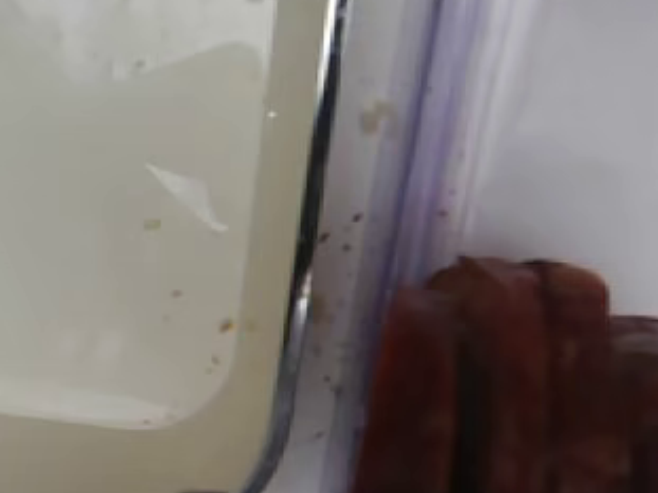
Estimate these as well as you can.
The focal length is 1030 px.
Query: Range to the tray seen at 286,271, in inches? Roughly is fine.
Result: 7 in
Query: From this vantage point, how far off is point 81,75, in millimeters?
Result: 167 mm
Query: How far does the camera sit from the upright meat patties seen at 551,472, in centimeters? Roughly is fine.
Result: 12 cm
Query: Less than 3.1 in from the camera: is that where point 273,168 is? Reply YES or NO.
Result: NO
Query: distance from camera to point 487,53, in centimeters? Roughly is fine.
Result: 17 cm
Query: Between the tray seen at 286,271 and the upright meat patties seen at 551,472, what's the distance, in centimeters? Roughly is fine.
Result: 7 cm
